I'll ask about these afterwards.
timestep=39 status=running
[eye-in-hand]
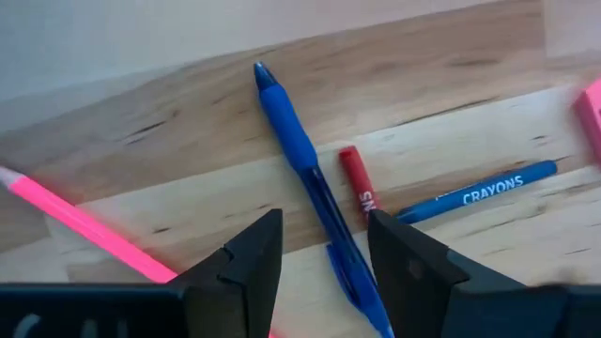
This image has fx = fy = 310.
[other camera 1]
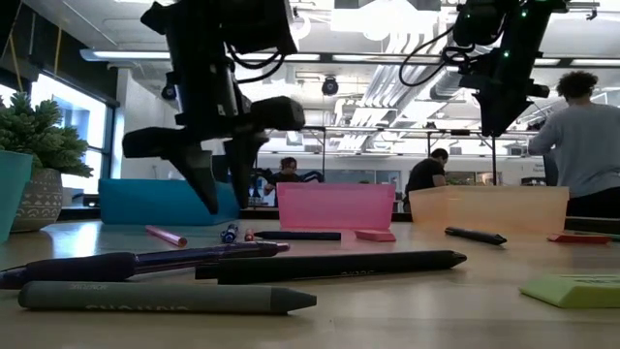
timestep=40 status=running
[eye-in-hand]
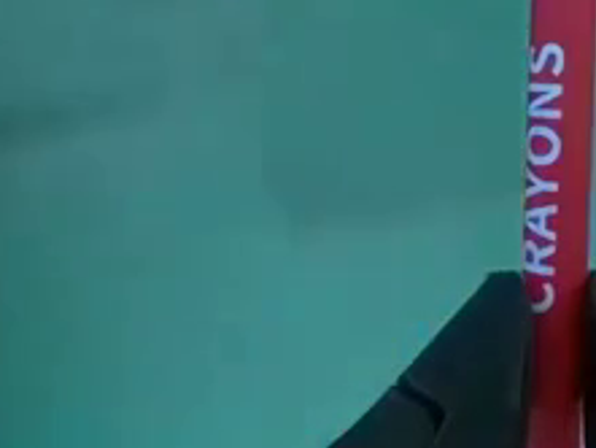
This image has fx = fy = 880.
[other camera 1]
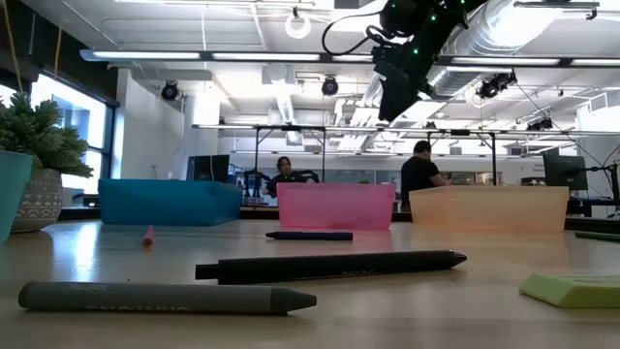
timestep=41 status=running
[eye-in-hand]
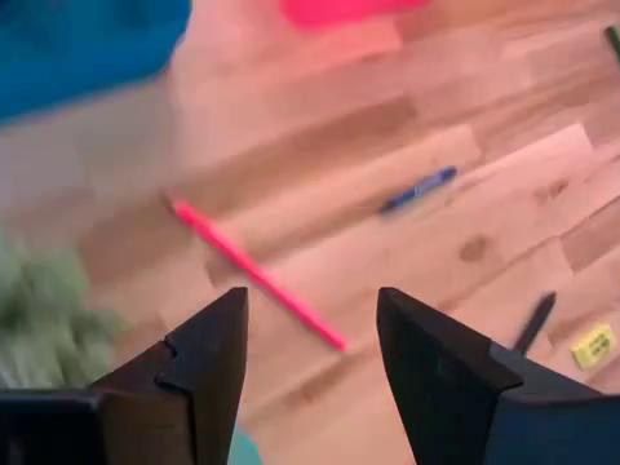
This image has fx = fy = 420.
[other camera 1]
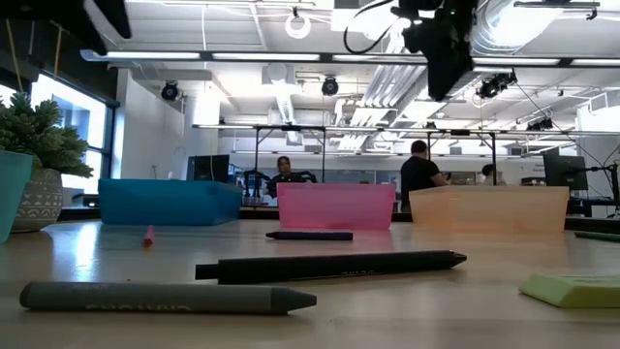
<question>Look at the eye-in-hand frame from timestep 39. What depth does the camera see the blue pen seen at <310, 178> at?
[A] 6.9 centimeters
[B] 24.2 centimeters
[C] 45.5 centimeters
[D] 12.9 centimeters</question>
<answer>D</answer>
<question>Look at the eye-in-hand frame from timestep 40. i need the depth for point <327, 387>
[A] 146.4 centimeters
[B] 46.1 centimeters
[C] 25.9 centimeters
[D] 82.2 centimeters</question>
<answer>C</answer>
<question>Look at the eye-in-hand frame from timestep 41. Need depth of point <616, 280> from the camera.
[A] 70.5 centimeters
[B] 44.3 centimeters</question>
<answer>B</answer>
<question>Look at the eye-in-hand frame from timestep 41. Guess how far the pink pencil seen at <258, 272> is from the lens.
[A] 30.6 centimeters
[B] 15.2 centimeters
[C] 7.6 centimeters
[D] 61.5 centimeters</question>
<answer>A</answer>
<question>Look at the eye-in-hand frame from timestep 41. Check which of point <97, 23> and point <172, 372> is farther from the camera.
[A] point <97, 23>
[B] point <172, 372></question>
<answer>A</answer>
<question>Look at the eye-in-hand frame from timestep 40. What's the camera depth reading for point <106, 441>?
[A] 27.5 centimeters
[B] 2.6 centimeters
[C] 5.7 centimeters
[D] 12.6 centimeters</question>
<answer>A</answer>
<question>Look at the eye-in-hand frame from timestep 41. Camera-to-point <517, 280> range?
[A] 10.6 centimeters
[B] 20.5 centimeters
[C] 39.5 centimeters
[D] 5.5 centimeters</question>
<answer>C</answer>
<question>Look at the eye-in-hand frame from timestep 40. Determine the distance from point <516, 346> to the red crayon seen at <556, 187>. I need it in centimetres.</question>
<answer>1.9 centimeters</answer>
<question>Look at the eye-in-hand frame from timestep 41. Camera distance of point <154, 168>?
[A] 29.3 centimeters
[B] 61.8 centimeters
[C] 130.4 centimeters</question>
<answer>A</answer>
